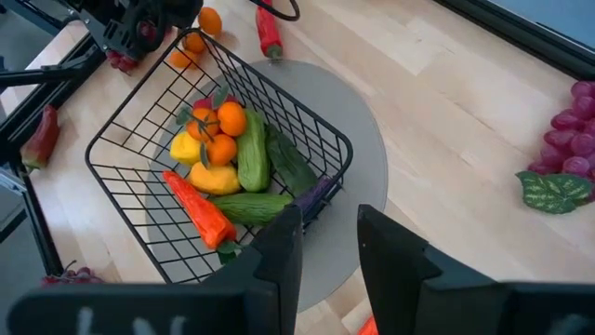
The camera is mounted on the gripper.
[INFO] the small red pepper at pixel (268, 33) distance from lens: 18.0 inches
[INFO] larger camera distance the leaf at pixel (550, 192) or the carrot at pixel (200, 209): the carrot
[INFO] Euclidean the small red pepper at pixel (268, 33)–the carrot at pixel (200, 209): 11.0 inches
[INFO] distance between the spot at (448, 205) and the leaf at pixel (550, 192): 3.7 inches
[INFO] the spot at (59, 140) / the spot at (592, 269) distance: 33.3 inches
[INFO] the spot at (463, 268) vs the spot at (59, 140) farther: the spot at (59, 140)
[INFO] 3D distance between the spot at (401, 242) and the spot at (463, 268): 0.6 inches
